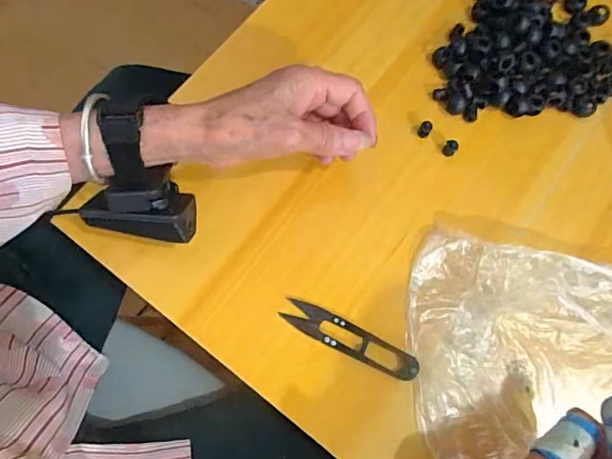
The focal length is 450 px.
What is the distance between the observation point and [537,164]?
1.202 ft

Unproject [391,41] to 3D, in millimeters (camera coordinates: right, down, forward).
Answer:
(76, -168, 400)

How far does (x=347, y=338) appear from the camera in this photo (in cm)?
32.3

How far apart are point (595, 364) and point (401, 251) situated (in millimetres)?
157

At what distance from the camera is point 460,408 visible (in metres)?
0.304

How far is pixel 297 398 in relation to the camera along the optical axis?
0.316 m

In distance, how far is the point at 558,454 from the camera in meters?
0.242

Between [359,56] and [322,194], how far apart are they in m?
0.135

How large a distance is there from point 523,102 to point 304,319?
0.816 feet

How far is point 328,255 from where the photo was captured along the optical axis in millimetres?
346

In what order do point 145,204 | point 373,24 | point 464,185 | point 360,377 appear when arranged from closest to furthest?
1. point 145,204
2. point 360,377
3. point 464,185
4. point 373,24

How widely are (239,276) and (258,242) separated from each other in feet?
0.100

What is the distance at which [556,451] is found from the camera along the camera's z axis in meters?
0.243

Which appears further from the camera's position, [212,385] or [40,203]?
[212,385]

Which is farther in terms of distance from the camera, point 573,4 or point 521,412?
point 573,4

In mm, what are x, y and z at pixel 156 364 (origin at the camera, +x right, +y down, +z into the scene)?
(-147, 133, 442)

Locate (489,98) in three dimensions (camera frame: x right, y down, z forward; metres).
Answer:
(0.153, -0.109, 0.373)

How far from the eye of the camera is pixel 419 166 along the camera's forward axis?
14.46 inches

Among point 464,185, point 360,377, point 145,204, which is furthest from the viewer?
point 464,185

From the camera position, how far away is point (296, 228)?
35.4 cm

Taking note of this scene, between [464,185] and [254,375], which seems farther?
[464,185]

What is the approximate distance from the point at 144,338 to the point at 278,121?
290 mm

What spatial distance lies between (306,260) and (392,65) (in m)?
0.192
